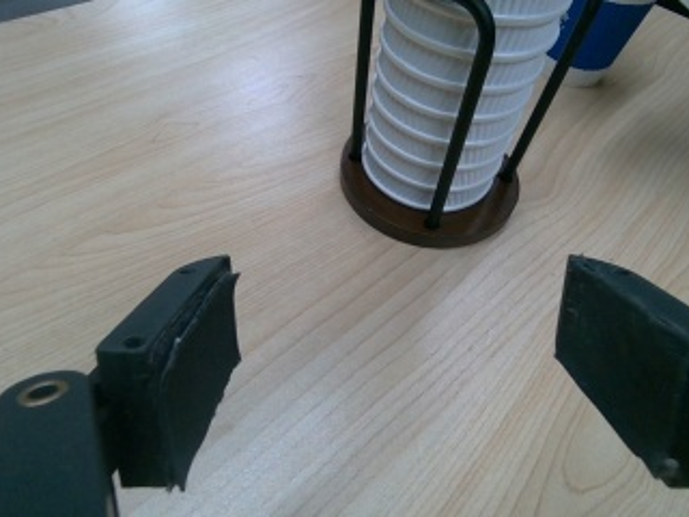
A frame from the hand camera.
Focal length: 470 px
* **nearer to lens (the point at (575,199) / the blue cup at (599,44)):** point at (575,199)
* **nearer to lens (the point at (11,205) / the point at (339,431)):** point at (339,431)
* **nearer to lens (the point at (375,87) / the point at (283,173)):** point at (375,87)
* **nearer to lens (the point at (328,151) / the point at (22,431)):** point at (22,431)
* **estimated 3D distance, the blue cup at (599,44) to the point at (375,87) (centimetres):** 22
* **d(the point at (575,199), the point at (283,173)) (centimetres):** 18
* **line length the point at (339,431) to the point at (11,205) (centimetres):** 21
